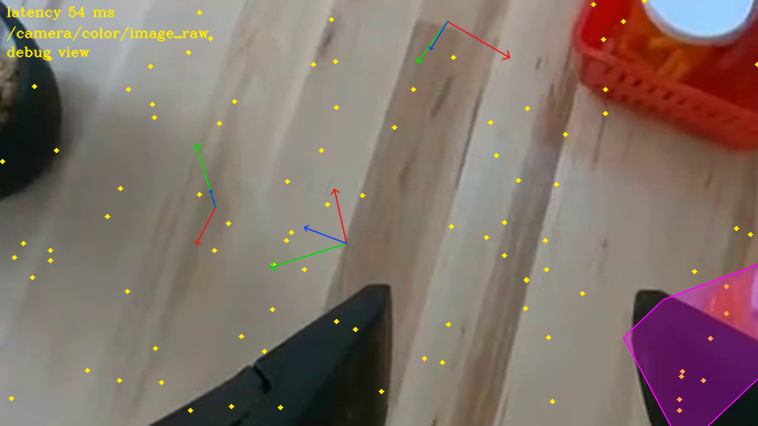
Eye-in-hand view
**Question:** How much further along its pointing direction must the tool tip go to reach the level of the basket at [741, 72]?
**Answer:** 23.4cm.

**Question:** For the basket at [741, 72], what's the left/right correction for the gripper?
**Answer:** 13.0cm to the right.

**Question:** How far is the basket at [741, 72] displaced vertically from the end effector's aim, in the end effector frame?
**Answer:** 1.1cm up.

